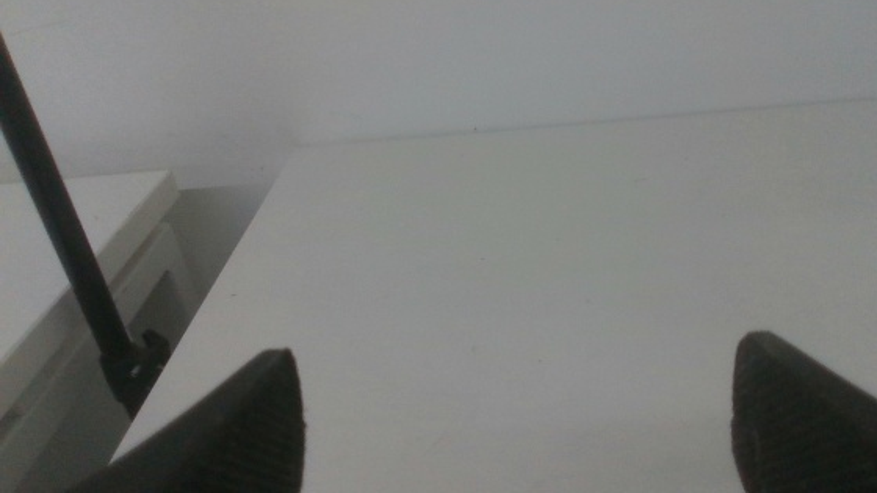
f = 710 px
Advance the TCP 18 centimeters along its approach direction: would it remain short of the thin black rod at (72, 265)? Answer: yes
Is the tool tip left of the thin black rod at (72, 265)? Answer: no
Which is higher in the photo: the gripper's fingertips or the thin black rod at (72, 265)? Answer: the thin black rod at (72, 265)
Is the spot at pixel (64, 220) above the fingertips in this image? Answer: yes
